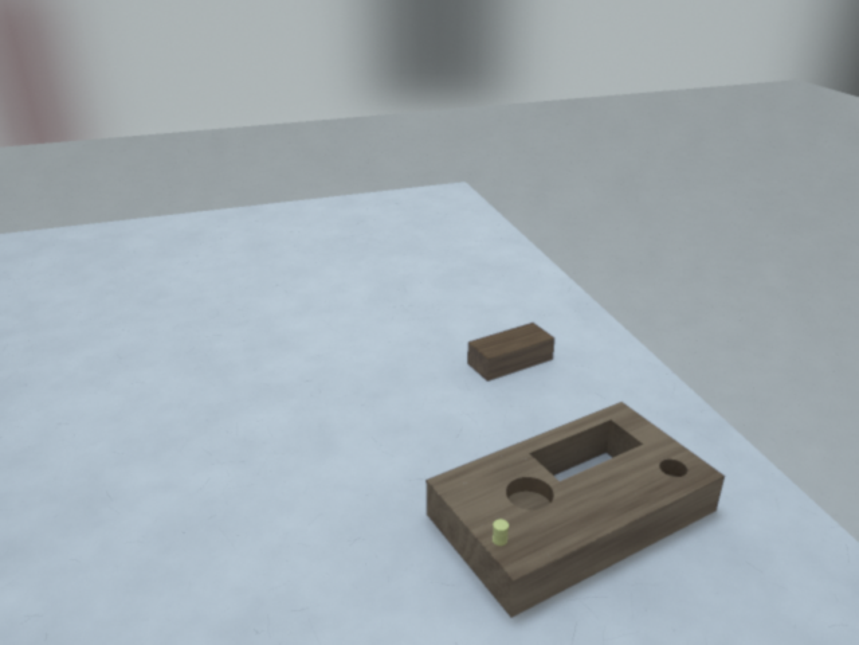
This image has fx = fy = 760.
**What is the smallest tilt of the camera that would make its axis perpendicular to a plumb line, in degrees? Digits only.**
30

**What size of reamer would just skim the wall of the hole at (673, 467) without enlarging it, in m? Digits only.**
0.022

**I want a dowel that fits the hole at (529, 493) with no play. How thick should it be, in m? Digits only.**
0.037

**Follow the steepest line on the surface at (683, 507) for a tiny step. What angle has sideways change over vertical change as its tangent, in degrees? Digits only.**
0

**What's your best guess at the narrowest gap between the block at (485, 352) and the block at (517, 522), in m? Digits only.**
0.131

